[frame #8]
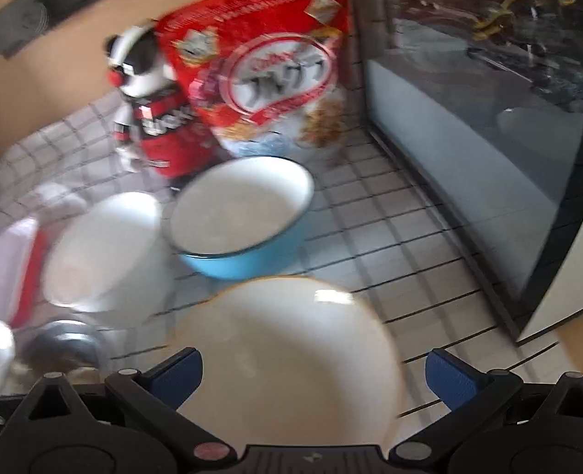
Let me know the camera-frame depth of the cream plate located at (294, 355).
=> 24.1 centimetres.
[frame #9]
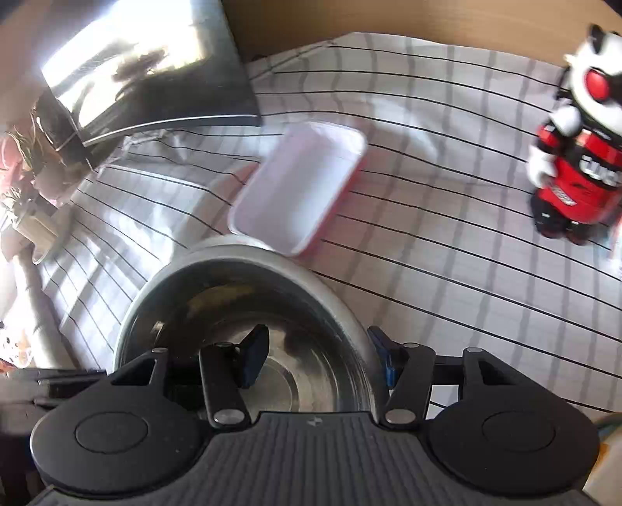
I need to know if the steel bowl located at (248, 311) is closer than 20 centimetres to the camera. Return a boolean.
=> True
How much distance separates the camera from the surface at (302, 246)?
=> 30.0 centimetres.
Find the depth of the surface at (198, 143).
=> 49.1 centimetres.
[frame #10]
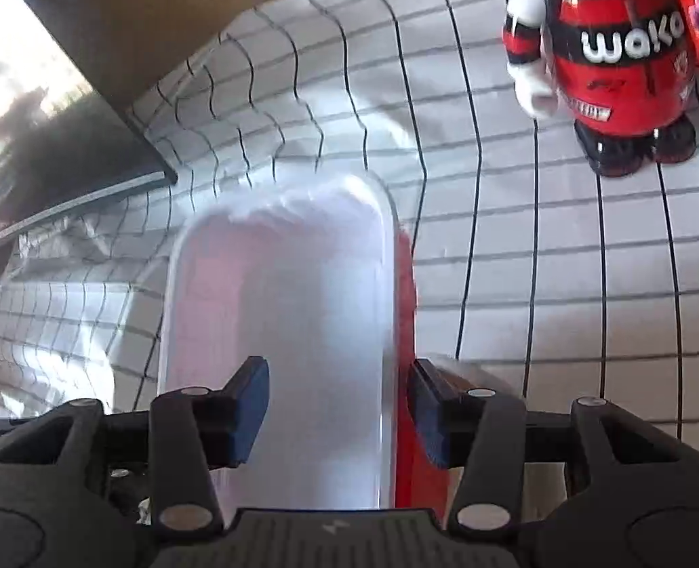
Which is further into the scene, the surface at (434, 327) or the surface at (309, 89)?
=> The surface at (309, 89).
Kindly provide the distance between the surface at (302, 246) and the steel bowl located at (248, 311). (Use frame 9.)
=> 16.2 centimetres.
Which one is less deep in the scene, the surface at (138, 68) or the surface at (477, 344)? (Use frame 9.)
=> The surface at (477, 344).
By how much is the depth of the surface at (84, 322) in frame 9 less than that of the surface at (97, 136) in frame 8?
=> 9.4 centimetres.
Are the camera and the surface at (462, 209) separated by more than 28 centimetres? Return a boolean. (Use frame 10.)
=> True
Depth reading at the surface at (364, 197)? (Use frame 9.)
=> 34.9 centimetres.
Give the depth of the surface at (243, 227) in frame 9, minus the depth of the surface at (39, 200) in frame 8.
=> -10.3 centimetres.
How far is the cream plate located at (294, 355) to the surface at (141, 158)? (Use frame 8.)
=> 30.5 centimetres.
